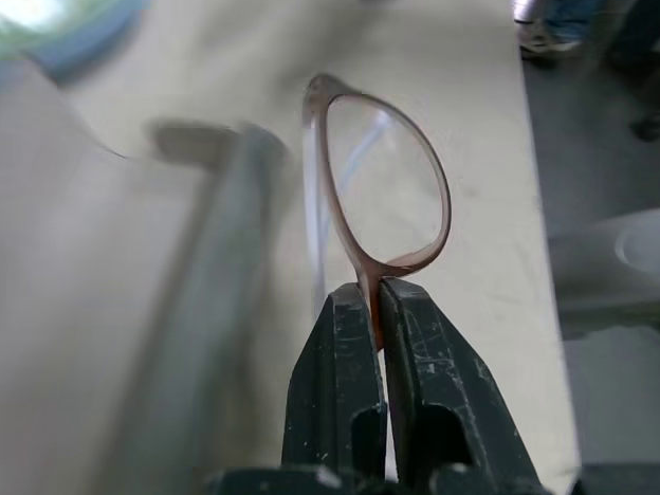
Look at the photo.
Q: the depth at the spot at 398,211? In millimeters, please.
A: 183 millimeters.
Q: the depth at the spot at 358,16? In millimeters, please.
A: 250 millimeters.
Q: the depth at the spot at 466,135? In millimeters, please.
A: 206 millimeters.
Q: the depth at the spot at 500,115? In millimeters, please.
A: 213 millimeters.
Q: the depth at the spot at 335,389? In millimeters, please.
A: 63 millimeters.
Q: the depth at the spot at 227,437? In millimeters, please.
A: 136 millimeters.
